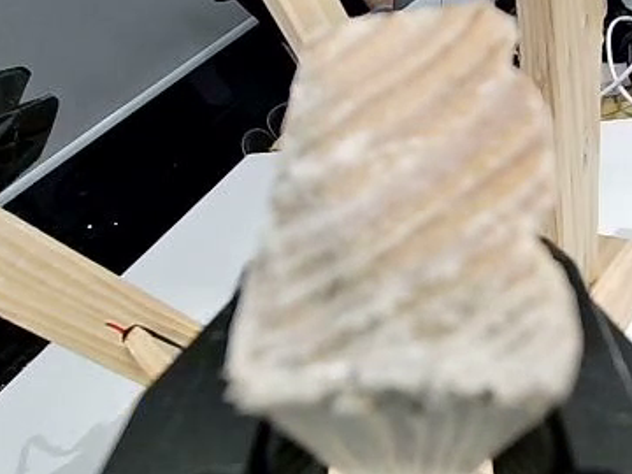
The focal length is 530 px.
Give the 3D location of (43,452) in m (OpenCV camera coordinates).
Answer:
(-0.234, 0.187, 0.534)

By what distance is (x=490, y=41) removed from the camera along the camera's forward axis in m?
0.065

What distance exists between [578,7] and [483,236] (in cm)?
15.6

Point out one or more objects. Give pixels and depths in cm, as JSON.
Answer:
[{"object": "held leg", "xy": [409, 257], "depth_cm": 6.2}]

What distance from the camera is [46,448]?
21.06 inches

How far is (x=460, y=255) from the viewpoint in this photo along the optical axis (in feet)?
0.202

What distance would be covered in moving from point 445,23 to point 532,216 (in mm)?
28

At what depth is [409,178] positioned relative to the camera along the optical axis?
63mm

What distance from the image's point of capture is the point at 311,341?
0.204 ft

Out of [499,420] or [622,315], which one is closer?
[499,420]

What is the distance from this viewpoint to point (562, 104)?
189 mm

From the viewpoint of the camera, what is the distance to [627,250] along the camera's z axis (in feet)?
0.902

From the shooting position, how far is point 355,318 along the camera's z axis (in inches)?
2.43

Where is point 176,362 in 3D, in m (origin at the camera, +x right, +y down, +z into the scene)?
(-0.017, 0.015, 0.072)

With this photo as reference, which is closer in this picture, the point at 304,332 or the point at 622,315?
the point at 304,332

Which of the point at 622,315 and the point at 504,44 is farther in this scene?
the point at 622,315

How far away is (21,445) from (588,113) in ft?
1.890

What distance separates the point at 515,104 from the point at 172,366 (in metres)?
0.054
